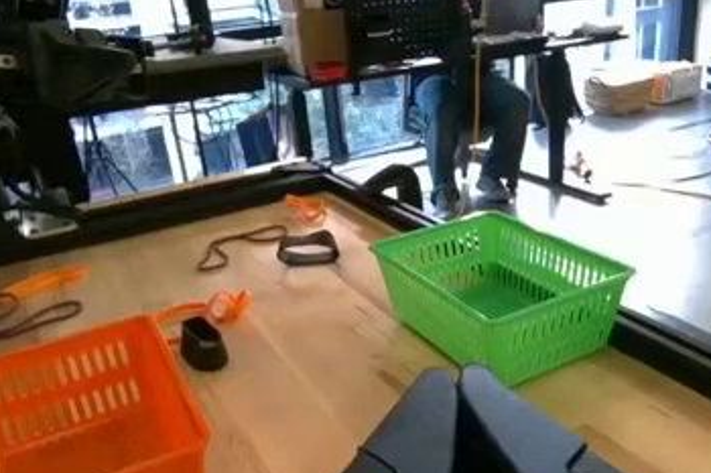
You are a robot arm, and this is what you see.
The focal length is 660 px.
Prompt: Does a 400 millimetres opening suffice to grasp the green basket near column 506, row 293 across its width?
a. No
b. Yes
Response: b

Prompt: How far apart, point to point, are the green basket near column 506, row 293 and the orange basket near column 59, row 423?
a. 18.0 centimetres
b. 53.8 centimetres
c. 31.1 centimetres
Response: c

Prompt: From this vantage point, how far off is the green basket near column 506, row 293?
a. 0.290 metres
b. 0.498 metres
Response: b

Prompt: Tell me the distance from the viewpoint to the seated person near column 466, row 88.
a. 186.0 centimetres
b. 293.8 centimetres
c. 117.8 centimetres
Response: b

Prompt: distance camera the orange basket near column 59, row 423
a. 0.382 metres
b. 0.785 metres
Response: a

